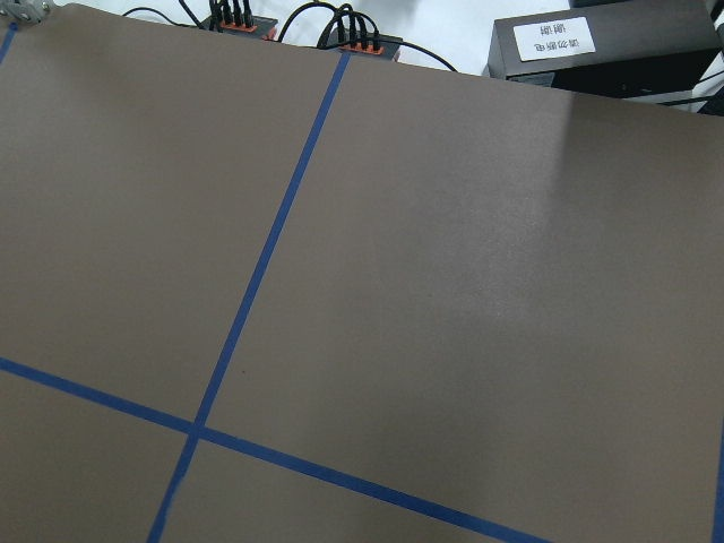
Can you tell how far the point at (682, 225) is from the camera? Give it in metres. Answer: About 0.450 m
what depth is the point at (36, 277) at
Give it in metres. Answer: About 0.501 m
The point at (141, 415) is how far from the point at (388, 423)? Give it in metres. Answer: About 0.211 m
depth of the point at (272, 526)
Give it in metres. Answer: About 0.405 m
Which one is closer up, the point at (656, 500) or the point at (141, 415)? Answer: The point at (656, 500)
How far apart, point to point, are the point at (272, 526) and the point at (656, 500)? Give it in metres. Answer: About 0.289 m
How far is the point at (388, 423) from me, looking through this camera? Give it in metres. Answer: About 0.421 m
